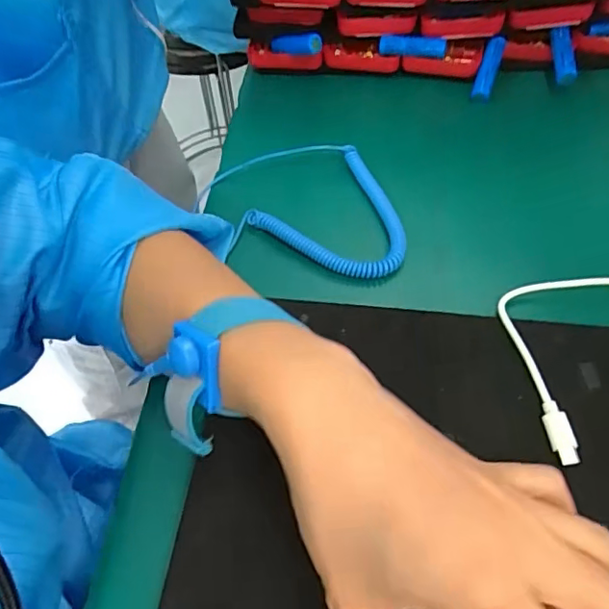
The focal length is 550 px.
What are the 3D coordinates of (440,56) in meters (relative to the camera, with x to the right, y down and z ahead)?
(0.105, -0.192, 0.416)

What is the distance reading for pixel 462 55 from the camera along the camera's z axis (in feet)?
1.388

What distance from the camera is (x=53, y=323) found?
0.283 metres

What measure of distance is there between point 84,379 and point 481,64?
0.632 m

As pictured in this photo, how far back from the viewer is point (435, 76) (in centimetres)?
42.7

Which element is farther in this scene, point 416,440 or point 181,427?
point 181,427

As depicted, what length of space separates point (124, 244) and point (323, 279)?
0.122m

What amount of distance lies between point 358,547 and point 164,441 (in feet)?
0.432

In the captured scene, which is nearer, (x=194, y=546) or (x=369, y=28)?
(x=194, y=546)

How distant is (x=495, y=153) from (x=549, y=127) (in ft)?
0.157

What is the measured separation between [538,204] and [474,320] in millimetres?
140

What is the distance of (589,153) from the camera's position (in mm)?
391

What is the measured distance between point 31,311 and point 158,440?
0.294 ft

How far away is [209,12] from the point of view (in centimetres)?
83.4

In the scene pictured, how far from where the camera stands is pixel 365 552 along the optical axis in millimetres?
178

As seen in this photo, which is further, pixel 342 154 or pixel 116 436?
pixel 116 436

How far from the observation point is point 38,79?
358 mm

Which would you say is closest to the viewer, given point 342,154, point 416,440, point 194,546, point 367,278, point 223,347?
point 416,440

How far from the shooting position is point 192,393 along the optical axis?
22.8 cm

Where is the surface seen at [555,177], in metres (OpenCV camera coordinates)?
(0.182, -0.092, 0.392)

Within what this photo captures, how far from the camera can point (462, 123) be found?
416 millimetres

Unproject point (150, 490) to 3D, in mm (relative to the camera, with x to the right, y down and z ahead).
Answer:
(-75, 90, 276)

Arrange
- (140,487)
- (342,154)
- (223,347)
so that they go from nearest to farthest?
1. (223,347)
2. (140,487)
3. (342,154)
